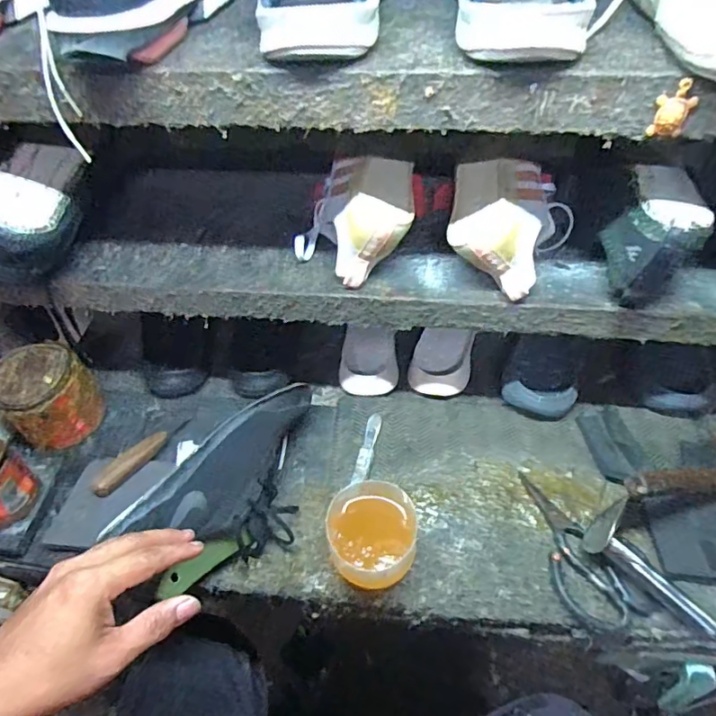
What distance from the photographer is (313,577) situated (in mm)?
532

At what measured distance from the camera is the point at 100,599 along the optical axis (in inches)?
12.23

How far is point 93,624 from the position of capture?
306mm

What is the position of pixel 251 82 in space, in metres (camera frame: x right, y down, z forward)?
(-0.078, -0.198, 0.403)

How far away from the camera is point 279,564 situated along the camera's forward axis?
0.543 metres

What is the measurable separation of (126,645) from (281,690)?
2.571 feet

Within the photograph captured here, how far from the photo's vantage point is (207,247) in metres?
0.609

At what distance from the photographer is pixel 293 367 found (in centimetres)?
80.5

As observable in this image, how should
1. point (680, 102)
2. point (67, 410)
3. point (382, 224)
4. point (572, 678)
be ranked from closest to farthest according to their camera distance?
point (680, 102)
point (382, 224)
point (67, 410)
point (572, 678)

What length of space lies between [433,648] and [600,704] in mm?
328

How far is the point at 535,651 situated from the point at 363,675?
0.345 m

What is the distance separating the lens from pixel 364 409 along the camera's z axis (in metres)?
0.671

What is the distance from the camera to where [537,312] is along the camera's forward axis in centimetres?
53.0

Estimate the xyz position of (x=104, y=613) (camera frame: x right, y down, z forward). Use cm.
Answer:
(-16.3, 16.4, 31.5)

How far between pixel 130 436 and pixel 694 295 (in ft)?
2.164

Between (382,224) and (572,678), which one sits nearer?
(382,224)

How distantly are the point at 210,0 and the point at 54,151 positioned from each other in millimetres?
217

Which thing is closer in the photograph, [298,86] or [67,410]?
[298,86]

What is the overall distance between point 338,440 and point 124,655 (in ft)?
1.206

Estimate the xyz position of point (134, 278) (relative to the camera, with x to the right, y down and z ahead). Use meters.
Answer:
(-0.241, -0.083, 0.567)

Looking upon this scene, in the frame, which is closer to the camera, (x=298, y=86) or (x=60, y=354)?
(x=298, y=86)

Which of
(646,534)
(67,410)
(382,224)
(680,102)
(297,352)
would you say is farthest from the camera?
(297,352)

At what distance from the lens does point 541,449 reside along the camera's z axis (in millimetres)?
628
